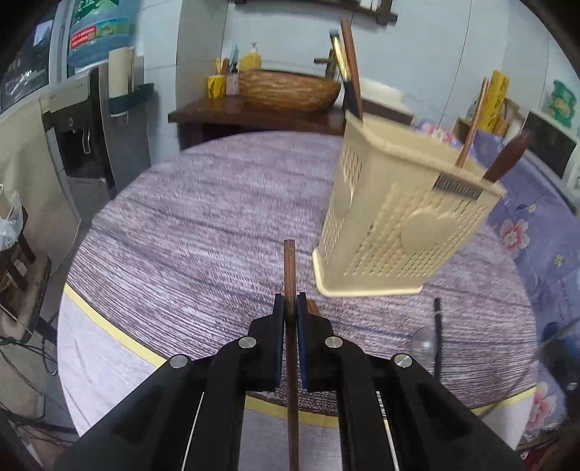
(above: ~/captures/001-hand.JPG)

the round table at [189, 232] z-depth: 241 millimeters
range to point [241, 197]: 298 millimeters
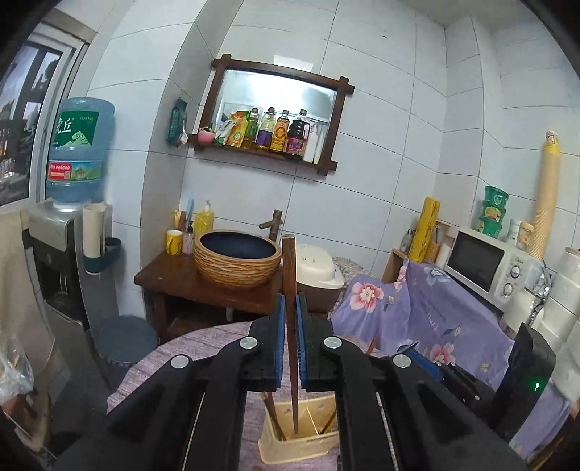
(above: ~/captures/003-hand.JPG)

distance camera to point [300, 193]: 1147 millimeters
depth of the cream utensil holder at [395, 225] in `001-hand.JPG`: 143 millimeters
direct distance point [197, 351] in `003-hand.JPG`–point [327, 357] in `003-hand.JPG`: 543 millimeters
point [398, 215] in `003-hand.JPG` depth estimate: 1225 millimeters
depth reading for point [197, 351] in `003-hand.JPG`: 489 millimeters
